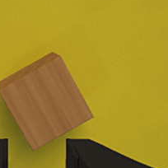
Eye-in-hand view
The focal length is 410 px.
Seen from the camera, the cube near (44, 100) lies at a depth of 0.26 m.
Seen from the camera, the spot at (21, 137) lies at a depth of 0.31 m.
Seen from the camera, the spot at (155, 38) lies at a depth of 0.32 m.
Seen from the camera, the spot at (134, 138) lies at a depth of 0.33 m.
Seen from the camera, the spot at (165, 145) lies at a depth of 0.34 m.
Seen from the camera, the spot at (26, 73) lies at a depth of 0.27 m.
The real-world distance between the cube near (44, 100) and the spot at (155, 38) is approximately 0.11 m.
